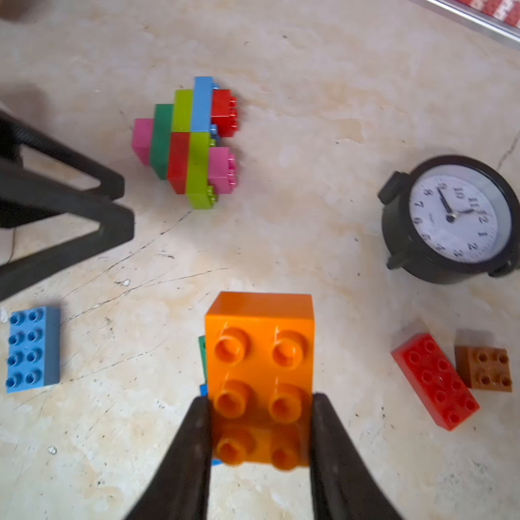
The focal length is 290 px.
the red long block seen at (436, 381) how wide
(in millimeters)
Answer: Around 36mm.
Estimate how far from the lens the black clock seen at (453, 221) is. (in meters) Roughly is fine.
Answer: Around 0.27m.
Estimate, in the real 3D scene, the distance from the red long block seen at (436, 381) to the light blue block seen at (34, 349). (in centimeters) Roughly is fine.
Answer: Around 34cm.
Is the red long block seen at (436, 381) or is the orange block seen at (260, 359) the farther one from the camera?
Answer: The red long block.
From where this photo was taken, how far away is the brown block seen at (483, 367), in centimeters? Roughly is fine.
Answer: Around 24cm.
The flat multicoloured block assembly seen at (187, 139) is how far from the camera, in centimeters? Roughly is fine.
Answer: Around 29cm.
